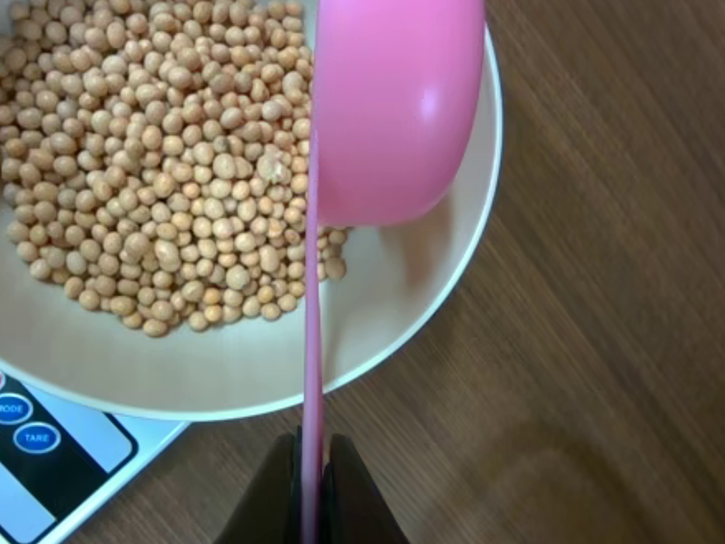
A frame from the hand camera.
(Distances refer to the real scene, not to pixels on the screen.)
The Euclidean distance from the point at x=620, y=439 to the point at x=638, y=508 measures 38 mm.
The point at x=255, y=219 lies at roughly 180 mm from the camera.
The picture puts the point at x=132, y=113 at a depth of 165 mm.
Between the point at x=615, y=76 and the point at x=271, y=326, the object deeper in the scene is the point at x=615, y=76.
